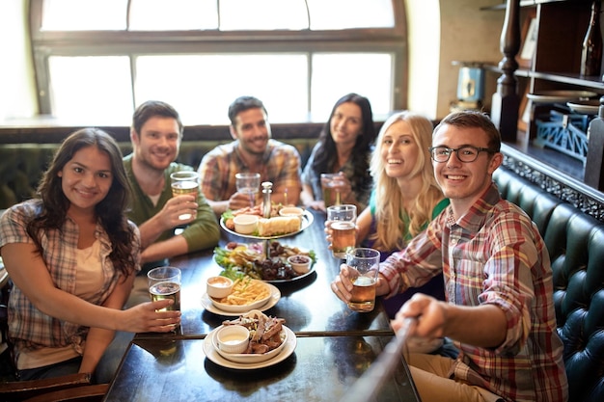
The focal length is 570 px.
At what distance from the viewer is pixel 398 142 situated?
2.42 m

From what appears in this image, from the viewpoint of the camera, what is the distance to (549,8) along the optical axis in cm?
306

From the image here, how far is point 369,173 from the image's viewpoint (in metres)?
3.37

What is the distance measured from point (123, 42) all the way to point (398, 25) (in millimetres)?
2159

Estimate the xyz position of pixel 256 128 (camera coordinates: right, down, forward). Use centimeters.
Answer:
(-26, -41, 326)

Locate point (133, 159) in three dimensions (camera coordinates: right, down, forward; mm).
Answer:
(-831, -205, 2809)

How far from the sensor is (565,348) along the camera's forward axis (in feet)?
6.48

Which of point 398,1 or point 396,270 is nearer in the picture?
point 396,270

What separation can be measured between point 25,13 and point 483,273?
158 inches

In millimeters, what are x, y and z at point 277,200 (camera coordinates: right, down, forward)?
(-142, -6, 3273)

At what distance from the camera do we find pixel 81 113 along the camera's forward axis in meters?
4.61

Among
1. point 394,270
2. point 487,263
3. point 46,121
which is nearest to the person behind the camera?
point 487,263

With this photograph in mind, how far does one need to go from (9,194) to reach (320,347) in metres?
2.90

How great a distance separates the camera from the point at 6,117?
4148mm

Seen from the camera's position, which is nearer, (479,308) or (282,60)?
(479,308)

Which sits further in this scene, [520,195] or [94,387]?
[520,195]

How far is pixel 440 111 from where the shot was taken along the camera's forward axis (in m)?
4.14

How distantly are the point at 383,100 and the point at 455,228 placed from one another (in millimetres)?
3092

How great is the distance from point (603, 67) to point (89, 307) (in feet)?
8.67

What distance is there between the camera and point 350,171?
338cm

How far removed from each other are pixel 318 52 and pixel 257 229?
2733 millimetres

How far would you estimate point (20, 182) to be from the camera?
375 cm

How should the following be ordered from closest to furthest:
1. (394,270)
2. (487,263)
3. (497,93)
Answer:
1. (487,263)
2. (394,270)
3. (497,93)
